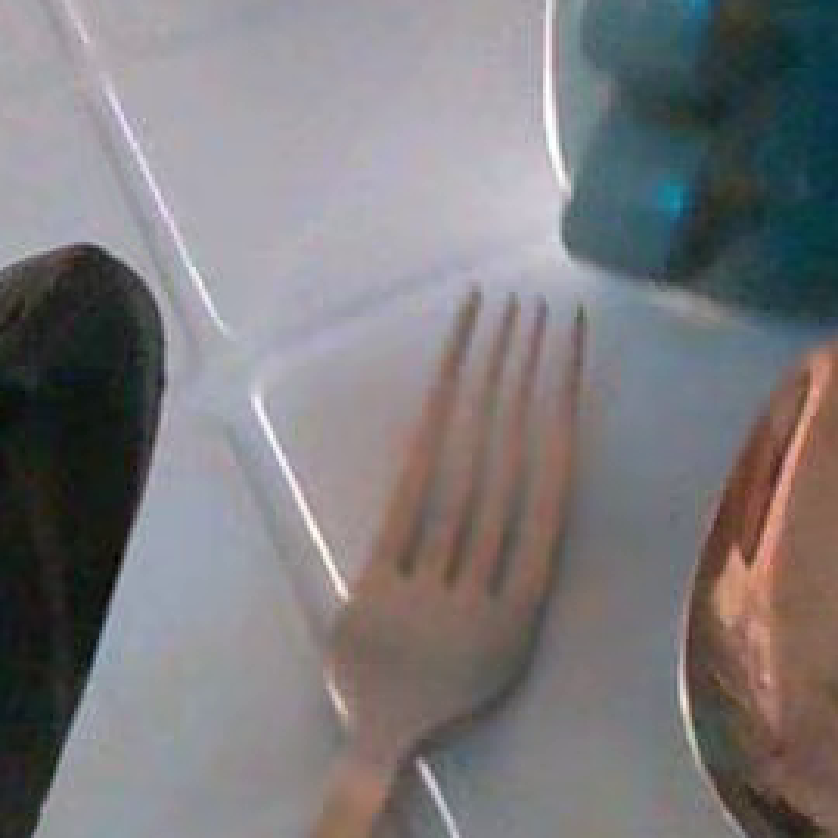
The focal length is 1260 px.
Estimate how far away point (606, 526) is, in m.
0.15
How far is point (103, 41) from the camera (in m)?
0.26
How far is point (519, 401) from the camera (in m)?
0.17
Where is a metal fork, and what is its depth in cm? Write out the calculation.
Position in the image: (442, 622)
Opposite edges: (333, 630), (501, 695)
Span in the image = sqrt((501 - 333)**2 + (695 - 630)**2) = 180 px
Real span ~ 2.1 cm
Depth = focal length * real span / span in the image = 1260 * 2.1 / 180 = 14.7 cm
